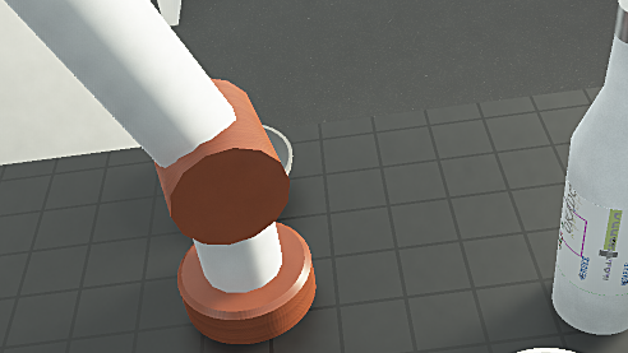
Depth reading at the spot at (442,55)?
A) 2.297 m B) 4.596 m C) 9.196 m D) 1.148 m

A

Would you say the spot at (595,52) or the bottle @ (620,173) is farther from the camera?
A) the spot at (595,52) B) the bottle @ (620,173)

A

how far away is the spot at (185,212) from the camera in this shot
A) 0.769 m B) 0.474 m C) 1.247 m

B

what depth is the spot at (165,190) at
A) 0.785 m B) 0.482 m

B

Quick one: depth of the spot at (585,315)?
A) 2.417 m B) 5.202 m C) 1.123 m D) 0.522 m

D

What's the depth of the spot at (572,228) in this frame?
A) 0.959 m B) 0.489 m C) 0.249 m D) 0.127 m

B

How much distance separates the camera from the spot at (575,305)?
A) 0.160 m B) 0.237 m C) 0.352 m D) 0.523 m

D

